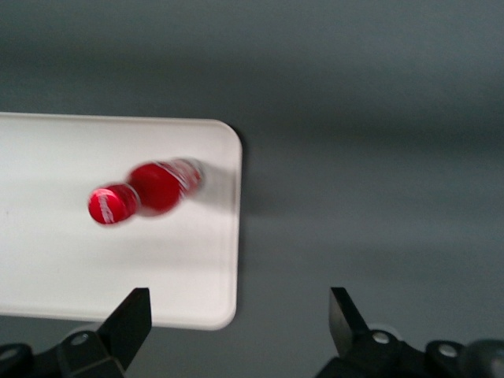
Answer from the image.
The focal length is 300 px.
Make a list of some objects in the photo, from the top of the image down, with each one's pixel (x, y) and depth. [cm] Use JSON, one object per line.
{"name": "red soda bottle", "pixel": [151, 189], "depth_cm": 23.0}
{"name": "white plastic tray", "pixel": [56, 262], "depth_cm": 40.2}

